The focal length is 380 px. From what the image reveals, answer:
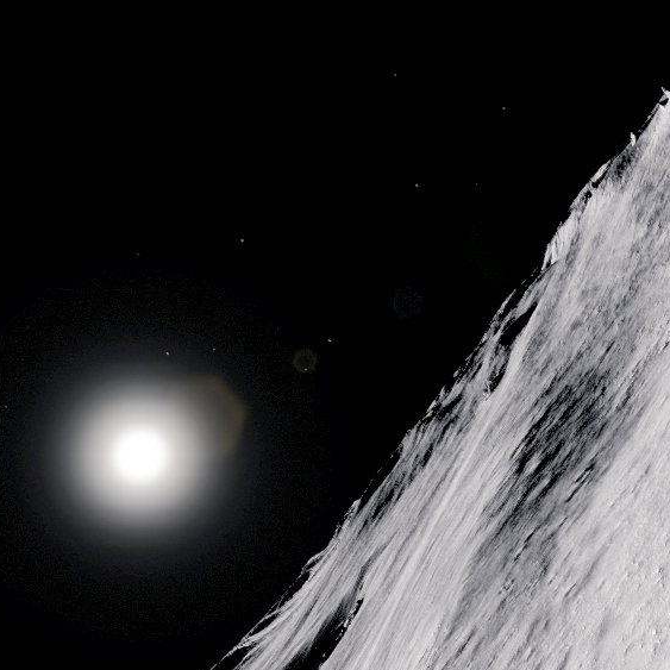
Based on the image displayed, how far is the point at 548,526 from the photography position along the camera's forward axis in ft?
45.0

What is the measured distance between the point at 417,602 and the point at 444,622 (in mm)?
11005

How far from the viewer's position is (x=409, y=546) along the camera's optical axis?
231ft

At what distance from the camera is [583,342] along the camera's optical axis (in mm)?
38808

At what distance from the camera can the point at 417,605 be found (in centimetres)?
2512

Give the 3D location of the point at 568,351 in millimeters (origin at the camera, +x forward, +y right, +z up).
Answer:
(42987, 27246, -1960)

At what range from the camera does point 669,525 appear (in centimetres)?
680

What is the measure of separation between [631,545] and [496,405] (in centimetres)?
7606

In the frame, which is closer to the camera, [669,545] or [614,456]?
[669,545]

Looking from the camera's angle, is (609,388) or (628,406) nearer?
(628,406)

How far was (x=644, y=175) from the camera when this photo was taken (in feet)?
222

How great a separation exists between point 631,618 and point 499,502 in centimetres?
1770

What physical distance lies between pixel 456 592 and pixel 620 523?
11.2 m

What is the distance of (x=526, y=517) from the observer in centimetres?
1648

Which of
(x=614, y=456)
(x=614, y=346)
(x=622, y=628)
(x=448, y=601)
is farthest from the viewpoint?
(x=614, y=346)

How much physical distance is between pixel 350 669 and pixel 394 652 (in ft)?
111

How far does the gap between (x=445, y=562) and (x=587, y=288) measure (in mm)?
56515

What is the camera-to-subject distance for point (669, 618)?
5081 mm

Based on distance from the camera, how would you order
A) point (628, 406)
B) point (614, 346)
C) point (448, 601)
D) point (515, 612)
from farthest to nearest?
point (614, 346)
point (448, 601)
point (628, 406)
point (515, 612)

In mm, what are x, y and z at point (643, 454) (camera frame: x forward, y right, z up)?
(11042, 9311, -3580)

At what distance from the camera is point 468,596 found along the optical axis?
15466 mm

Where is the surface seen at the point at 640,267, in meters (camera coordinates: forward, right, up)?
(38.27, 31.98, 7.02)

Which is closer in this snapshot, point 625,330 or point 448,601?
point 448,601
